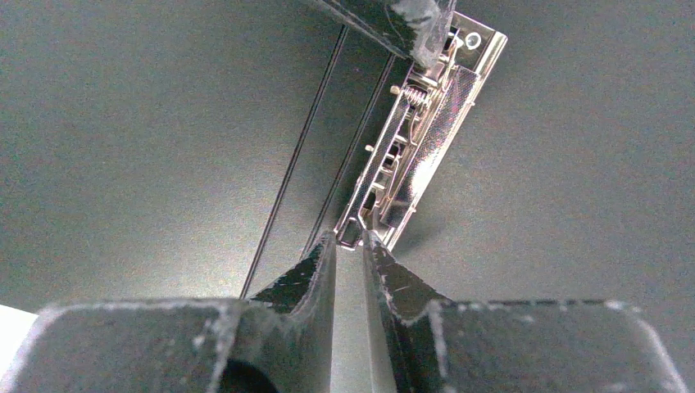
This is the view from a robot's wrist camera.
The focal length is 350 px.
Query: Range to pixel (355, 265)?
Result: 16.3 cm
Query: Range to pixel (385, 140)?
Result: 13.7 cm
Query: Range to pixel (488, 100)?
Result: 13.3 cm
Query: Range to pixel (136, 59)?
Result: 13.3 cm
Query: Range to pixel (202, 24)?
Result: 12.7 cm
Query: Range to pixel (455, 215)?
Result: 15.2 cm
